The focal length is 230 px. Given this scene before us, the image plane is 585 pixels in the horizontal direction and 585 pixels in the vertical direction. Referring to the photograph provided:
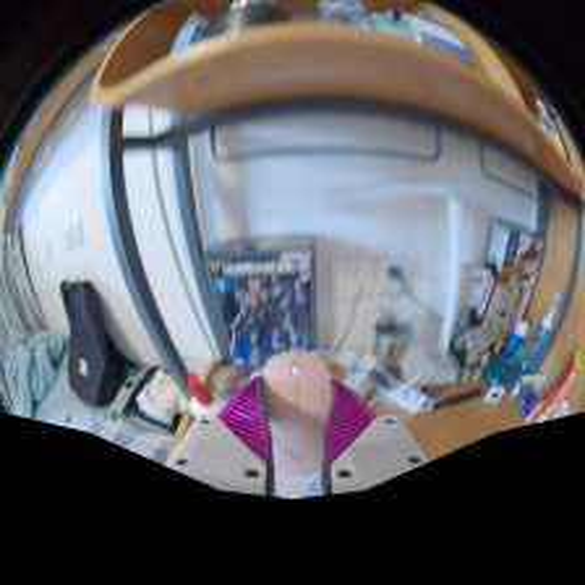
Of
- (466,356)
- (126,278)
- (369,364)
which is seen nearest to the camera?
(126,278)

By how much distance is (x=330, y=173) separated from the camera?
368 mm

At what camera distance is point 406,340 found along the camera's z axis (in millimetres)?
408

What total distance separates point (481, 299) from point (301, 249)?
0.439m

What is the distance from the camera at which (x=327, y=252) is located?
1.450 feet

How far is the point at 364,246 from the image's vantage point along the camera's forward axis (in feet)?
1.405

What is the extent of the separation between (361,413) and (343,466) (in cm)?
4.0

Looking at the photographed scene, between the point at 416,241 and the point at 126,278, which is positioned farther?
the point at 416,241

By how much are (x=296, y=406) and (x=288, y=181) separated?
0.372 m

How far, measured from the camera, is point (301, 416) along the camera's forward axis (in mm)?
127

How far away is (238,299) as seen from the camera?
41.5 cm

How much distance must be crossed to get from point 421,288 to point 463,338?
0.538 feet

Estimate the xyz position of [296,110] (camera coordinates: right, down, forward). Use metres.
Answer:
(0.004, -0.212, 0.204)

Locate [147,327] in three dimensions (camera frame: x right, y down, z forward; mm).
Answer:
(-209, 52, 277)

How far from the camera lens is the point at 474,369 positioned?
0.402 meters

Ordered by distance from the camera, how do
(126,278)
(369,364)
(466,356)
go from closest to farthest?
(126,278) → (369,364) → (466,356)

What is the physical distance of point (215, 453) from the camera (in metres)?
0.068

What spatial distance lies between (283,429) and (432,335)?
0.540 m

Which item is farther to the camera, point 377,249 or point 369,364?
point 377,249

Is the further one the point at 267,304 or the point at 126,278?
the point at 267,304

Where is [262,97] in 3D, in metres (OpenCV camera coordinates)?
(-0.036, -0.231, 0.194)

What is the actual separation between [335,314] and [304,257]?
19.8 centimetres

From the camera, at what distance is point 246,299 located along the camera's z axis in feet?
1.358
